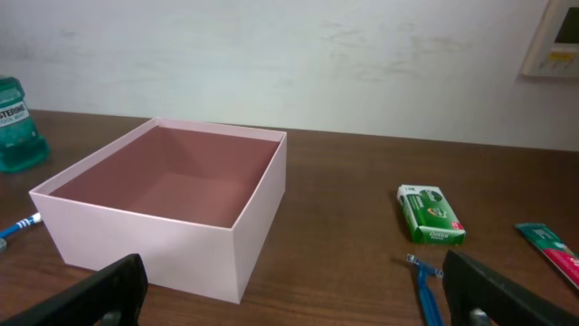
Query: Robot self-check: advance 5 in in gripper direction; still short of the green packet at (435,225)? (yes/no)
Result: yes
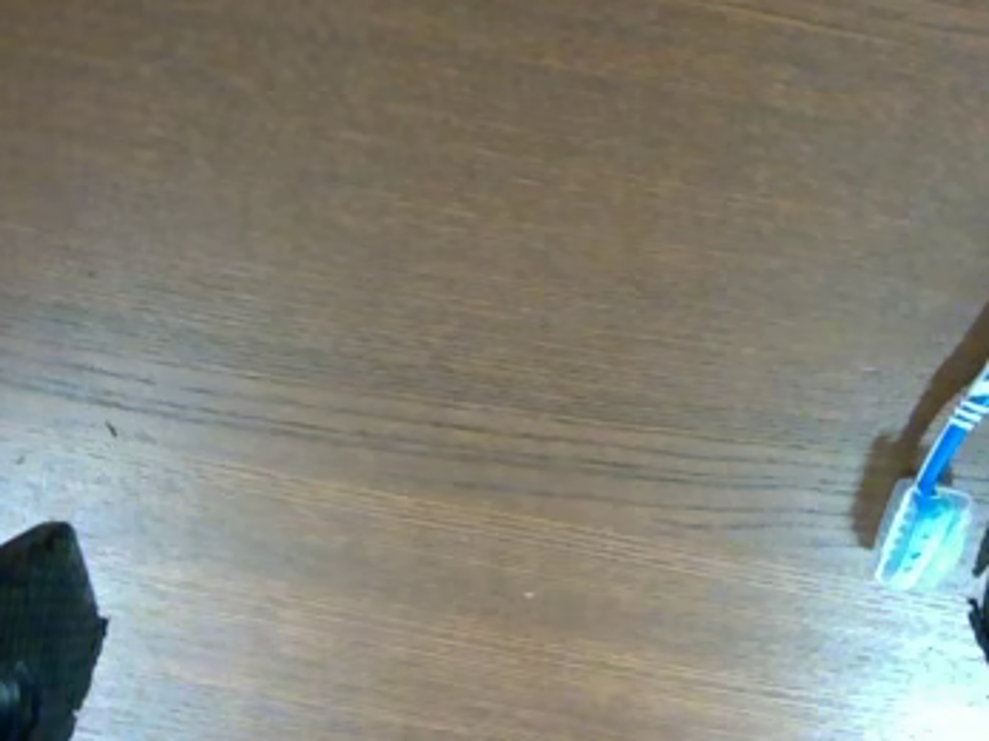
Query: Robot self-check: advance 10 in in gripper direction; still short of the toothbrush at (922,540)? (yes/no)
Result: no
